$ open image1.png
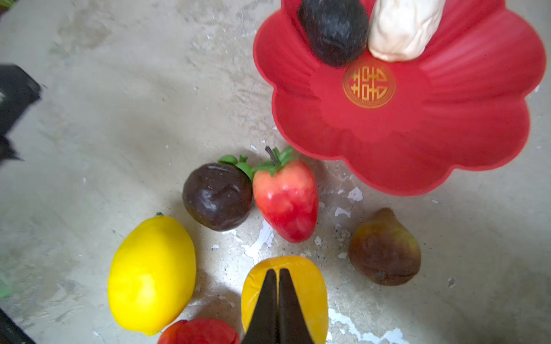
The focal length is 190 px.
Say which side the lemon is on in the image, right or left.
Left.

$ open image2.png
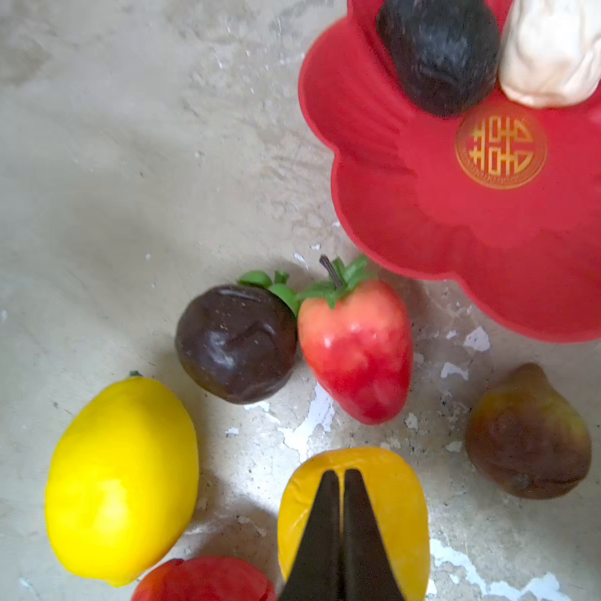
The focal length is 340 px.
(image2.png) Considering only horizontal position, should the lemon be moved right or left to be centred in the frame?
Right.

